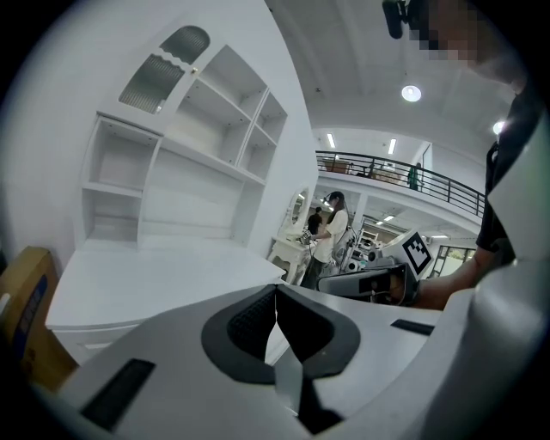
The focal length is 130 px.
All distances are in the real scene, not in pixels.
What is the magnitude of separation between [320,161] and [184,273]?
361.0cm

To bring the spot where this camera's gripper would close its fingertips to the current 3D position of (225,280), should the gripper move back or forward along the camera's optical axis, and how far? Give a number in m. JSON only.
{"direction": "forward", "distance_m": 0.386}

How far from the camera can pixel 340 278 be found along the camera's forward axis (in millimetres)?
158

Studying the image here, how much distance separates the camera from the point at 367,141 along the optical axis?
277.3cm

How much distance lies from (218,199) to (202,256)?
0.434 m

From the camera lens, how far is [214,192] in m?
0.846

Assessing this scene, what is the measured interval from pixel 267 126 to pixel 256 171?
39.7cm

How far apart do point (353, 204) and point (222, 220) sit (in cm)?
342.4

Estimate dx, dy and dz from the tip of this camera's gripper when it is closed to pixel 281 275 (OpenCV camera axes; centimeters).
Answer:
(4.0, 27.1, 60.9)

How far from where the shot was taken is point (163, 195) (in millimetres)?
595

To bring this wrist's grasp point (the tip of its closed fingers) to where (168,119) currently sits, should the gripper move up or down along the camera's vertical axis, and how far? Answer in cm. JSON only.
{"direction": "up", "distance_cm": 44.7}

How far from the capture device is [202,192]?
2.555 feet

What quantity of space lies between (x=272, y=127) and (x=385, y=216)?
4269 millimetres

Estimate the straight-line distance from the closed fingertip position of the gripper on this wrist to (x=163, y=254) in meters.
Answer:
0.628

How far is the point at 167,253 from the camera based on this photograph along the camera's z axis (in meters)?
0.499

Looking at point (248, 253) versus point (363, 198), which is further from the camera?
point (363, 198)

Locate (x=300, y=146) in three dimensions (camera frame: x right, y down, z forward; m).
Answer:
(0.297, -0.798, 1.293)

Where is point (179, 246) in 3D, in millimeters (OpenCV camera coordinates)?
(-508, 144, 609)

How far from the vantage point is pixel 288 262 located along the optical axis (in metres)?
1.450

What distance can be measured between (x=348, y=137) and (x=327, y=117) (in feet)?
3.096

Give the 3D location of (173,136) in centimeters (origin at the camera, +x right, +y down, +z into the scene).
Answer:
(-53.4, -44.8, 52.2)

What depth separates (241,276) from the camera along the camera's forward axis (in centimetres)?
57.5

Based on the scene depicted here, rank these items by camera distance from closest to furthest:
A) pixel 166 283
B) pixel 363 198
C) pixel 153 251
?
pixel 166 283, pixel 153 251, pixel 363 198

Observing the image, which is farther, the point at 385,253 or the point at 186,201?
the point at 186,201

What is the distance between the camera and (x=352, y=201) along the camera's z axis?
314.2 centimetres

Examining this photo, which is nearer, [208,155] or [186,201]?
[208,155]

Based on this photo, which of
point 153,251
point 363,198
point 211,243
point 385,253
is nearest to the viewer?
point 385,253
